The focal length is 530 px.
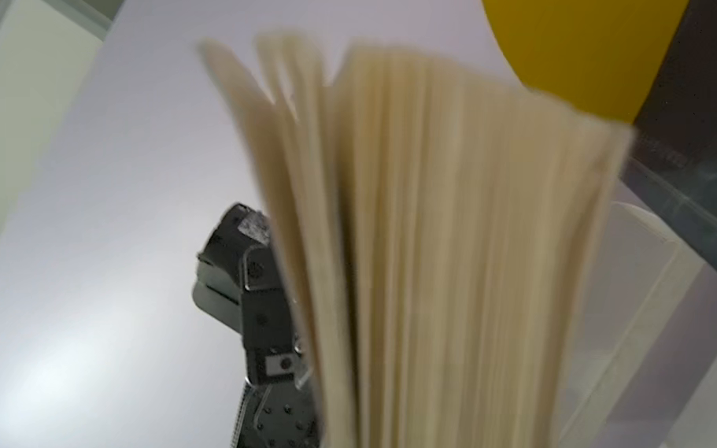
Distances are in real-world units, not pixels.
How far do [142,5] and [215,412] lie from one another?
0.535m

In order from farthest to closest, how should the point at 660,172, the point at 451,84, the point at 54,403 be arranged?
the point at 54,403 > the point at 660,172 > the point at 451,84

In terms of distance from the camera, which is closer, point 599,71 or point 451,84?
point 451,84

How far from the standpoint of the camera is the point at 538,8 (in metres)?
0.218

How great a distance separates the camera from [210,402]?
2.602 feet

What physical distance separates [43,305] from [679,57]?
2.752 feet

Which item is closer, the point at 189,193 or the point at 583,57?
the point at 583,57

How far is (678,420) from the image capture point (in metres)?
0.690

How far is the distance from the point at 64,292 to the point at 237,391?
0.270 metres

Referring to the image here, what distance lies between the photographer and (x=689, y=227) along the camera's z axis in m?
0.148

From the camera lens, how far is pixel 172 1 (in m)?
0.740

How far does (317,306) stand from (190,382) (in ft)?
2.566

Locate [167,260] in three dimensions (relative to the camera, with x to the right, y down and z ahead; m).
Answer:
(-0.260, 0.047, 0.778)

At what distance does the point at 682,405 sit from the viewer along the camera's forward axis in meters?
0.717

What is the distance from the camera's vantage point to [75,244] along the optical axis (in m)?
0.786

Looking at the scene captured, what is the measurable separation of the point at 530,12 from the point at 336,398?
19.7cm

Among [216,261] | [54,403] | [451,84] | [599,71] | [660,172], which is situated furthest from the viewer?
[54,403]

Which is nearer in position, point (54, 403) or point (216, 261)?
point (216, 261)

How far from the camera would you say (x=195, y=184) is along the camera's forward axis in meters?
0.763

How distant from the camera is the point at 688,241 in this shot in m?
0.146

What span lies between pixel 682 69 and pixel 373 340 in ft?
0.603

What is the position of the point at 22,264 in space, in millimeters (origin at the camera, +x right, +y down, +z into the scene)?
(-456, 52, 795)

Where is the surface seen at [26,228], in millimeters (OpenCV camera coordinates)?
(-448, 5, 790)
